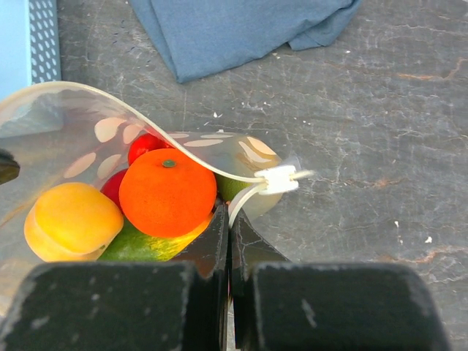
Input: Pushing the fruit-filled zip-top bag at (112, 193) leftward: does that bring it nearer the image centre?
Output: No.
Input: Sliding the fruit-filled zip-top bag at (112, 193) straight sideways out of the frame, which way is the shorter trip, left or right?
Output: Left.
